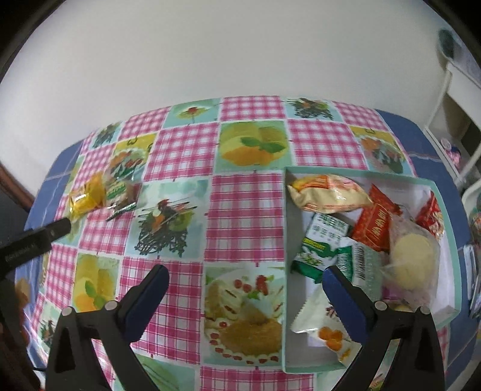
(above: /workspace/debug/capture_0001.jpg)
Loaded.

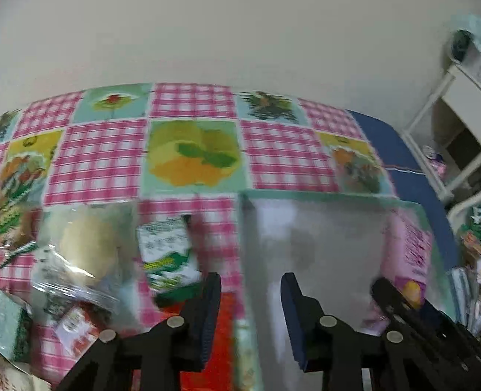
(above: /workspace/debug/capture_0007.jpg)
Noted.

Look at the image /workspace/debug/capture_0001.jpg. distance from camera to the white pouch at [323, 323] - 5.3 inches
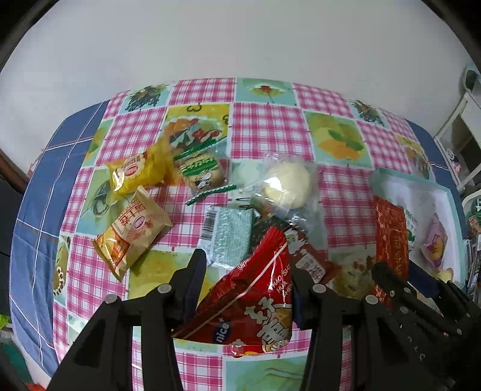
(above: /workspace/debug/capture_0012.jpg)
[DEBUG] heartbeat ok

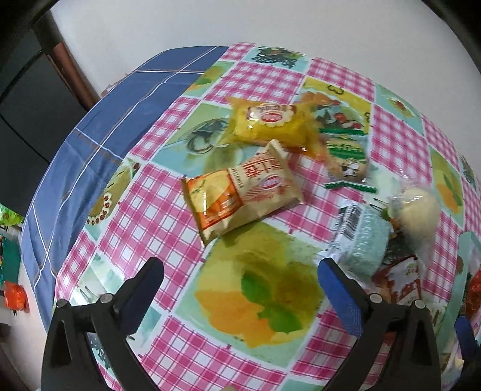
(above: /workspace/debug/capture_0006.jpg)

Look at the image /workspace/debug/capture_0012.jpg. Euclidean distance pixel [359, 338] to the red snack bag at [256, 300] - 2.0 inches
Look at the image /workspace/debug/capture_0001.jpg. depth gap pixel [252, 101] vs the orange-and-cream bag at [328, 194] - 5.9 inches
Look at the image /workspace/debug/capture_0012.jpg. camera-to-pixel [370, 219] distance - 8.6 inches
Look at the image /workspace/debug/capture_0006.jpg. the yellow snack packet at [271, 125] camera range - 6.5 inches
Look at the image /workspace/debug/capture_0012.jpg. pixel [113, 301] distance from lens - 2.4 inches
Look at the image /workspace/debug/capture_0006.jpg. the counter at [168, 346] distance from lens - 5.1 inches
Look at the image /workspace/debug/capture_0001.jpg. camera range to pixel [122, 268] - 8.2 inches
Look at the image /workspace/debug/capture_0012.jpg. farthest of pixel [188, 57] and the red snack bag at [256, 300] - pixel [188, 57]
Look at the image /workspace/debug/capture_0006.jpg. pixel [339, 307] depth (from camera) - 2.9 inches
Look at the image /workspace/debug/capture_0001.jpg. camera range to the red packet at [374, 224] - 7.5 inches
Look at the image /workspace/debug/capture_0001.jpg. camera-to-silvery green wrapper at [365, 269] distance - 5.5 inches
